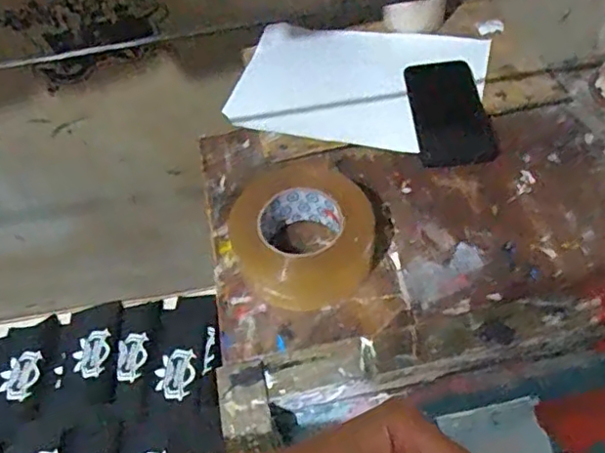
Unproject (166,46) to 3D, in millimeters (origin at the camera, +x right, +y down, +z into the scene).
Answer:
(-192, -255, 856)

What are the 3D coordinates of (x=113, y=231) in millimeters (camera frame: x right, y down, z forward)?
(-355, 10, 1136)

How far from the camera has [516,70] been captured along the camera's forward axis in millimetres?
736

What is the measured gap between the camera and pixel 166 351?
1.265 meters

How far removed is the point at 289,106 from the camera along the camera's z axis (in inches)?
28.61

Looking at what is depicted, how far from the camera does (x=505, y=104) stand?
0.696 m

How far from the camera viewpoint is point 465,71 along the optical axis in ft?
2.387

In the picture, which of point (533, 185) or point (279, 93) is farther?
point (279, 93)

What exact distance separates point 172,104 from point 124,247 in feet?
1.162

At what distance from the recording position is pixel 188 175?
106.0 cm

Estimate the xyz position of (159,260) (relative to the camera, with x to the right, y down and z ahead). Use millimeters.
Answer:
(-287, 68, 1216)

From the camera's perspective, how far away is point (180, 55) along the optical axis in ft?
2.868

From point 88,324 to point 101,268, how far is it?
0.194m

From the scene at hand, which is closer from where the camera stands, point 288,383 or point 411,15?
point 288,383

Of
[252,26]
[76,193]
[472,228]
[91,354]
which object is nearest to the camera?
[472,228]

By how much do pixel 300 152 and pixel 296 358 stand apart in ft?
0.894

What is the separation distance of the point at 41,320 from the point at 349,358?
1.088 meters

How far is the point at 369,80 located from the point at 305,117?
3.72 inches

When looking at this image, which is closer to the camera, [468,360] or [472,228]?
[468,360]

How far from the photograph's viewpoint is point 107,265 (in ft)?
3.993

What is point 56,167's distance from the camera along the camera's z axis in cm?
100.8

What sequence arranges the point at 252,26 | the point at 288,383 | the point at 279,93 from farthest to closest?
1. the point at 252,26
2. the point at 279,93
3. the point at 288,383

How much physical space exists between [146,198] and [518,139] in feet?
2.208
